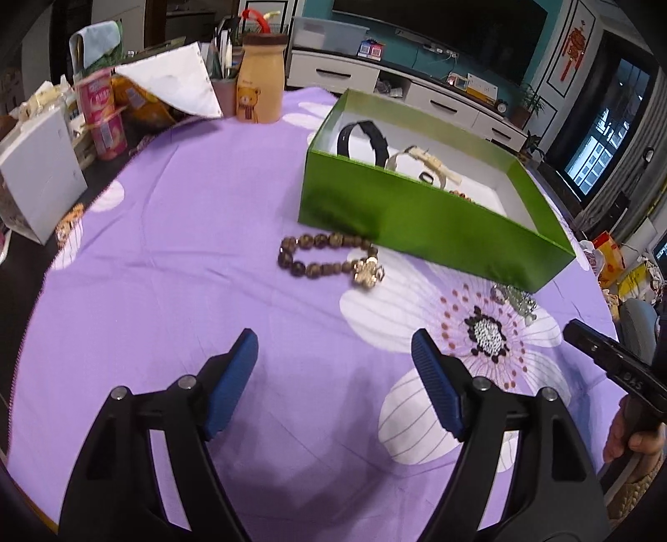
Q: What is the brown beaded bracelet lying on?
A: It is lying on the purple floral tablecloth, in front of the green box.
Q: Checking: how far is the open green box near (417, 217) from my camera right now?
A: Approximately 18.7 centimetres.
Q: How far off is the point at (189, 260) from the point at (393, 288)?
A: roughly 16.0 centimetres
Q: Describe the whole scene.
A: A black gripper with blue pads reaches over a table covered in a purple cloth with white flowers. A beaded bracelet lies near an open box holding watch-like bands, and cups, papers and other clutter sit toward the back left. Behind the table are a white cabinet, a large dark screen and a window, and a hand holds another black device at the right.
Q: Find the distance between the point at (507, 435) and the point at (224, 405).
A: 20.7 centimetres or so.
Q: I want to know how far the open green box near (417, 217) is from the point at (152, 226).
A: The distance is about 22.3 centimetres.
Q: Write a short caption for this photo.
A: Gripper over a table with bracelets
